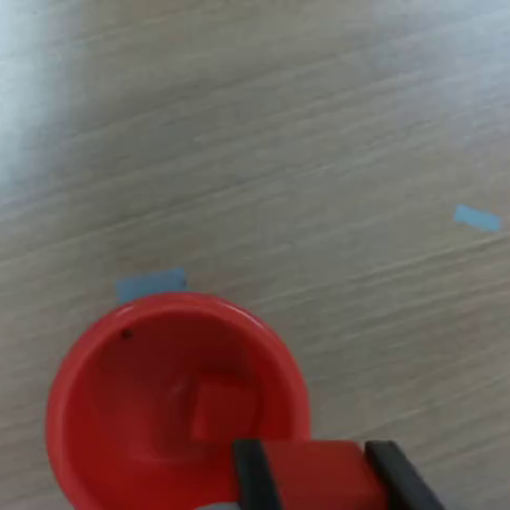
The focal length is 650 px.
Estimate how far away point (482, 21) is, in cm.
31.1
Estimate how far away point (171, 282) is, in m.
0.305
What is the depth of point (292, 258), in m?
0.310
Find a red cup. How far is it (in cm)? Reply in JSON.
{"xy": [180, 374], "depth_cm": 30.2}
